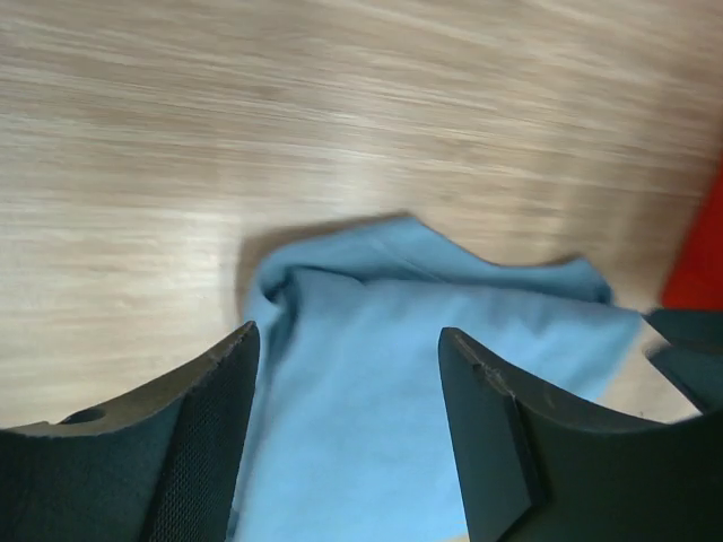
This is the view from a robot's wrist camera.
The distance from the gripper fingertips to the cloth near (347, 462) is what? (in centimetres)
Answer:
14.6
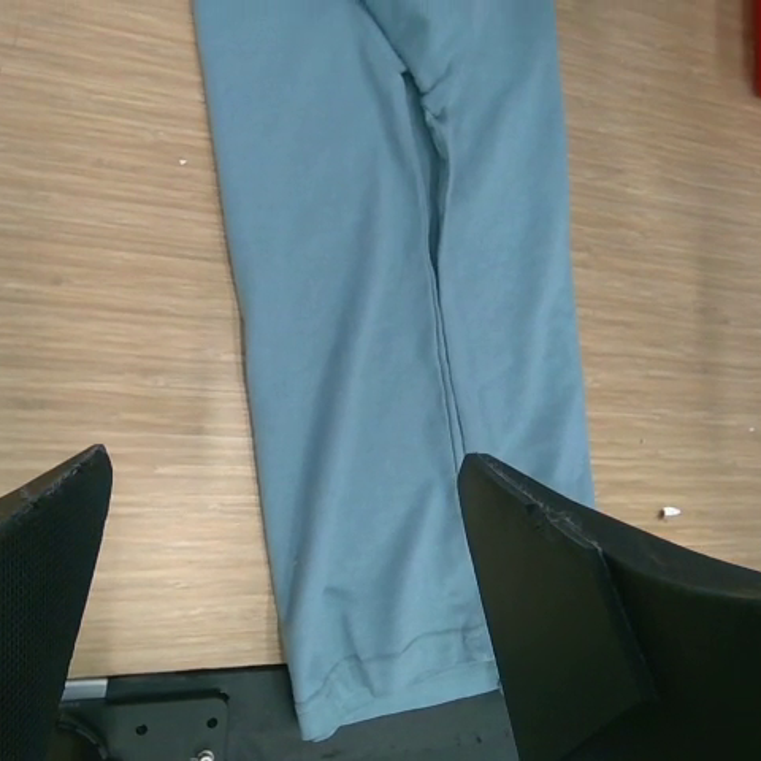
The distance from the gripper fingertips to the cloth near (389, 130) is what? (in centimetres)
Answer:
31.4
